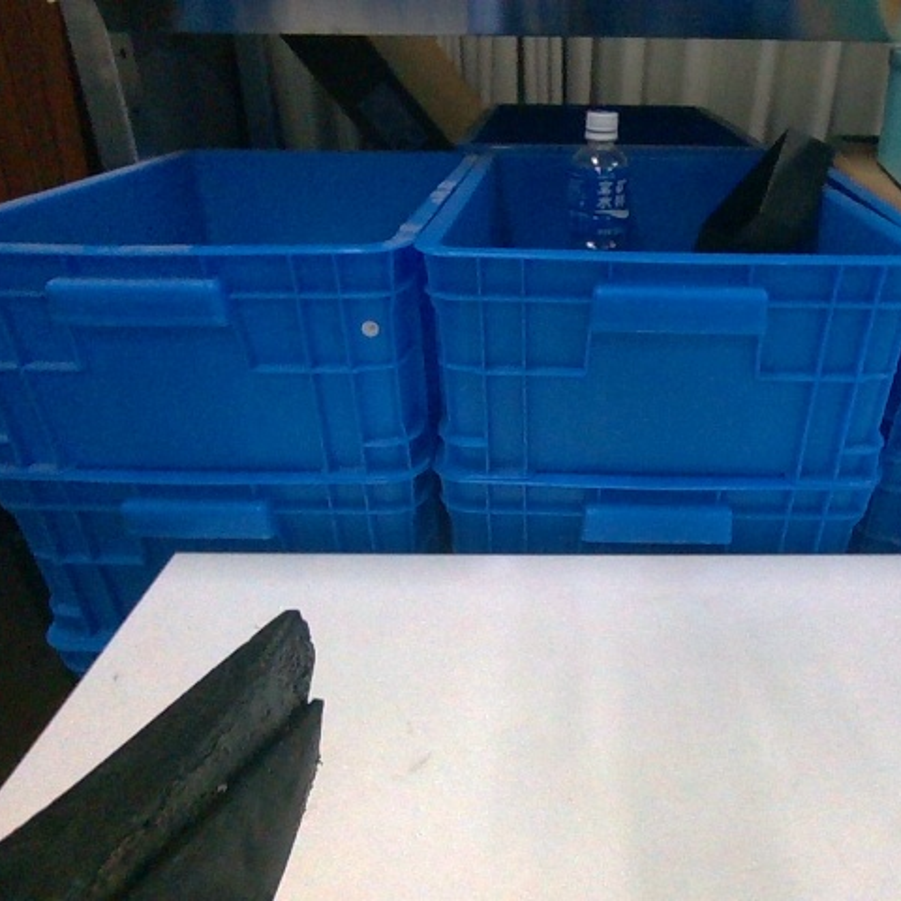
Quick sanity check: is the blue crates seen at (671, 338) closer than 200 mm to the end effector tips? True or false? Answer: false
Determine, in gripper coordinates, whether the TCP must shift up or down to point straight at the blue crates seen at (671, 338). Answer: down
